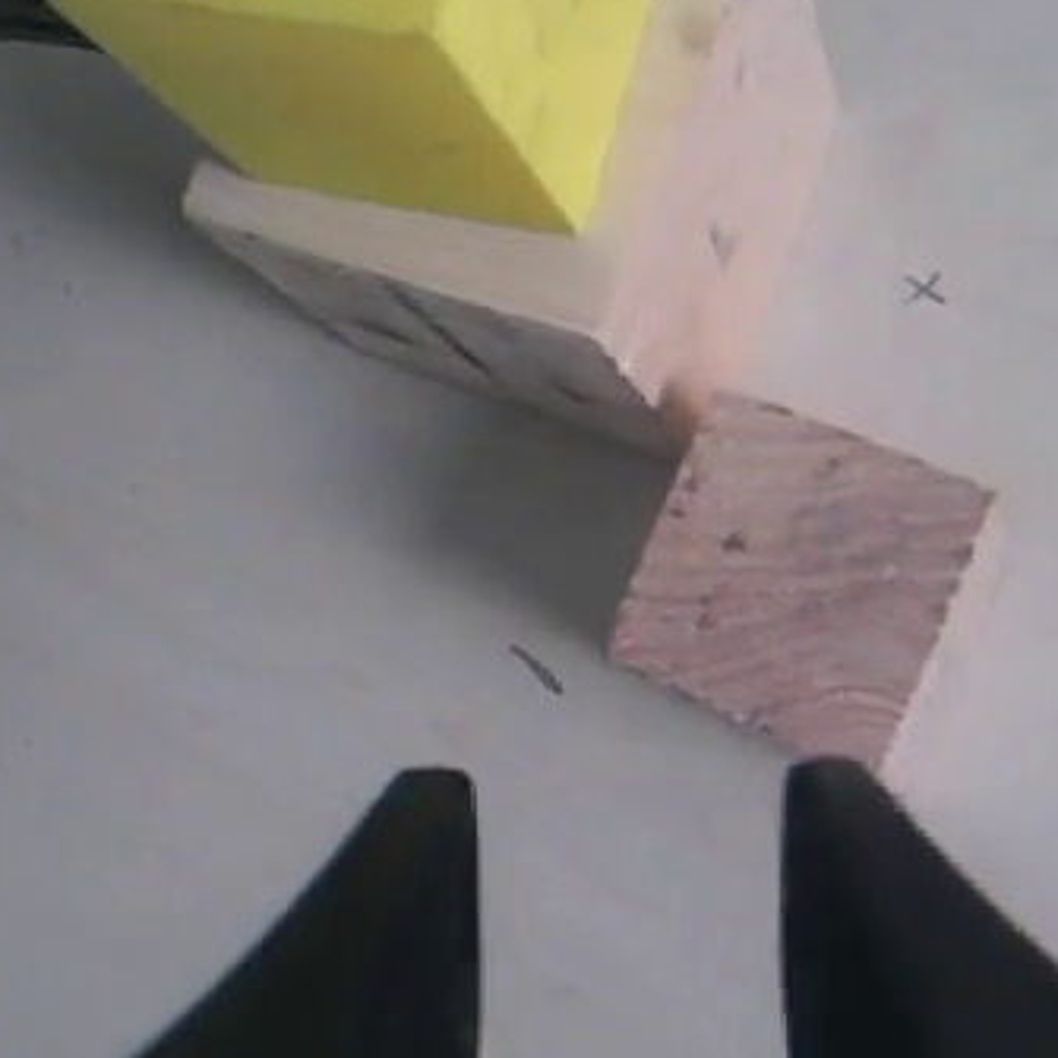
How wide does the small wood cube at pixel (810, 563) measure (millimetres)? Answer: about 48 millimetres
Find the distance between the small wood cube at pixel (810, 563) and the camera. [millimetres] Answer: about 246 millimetres
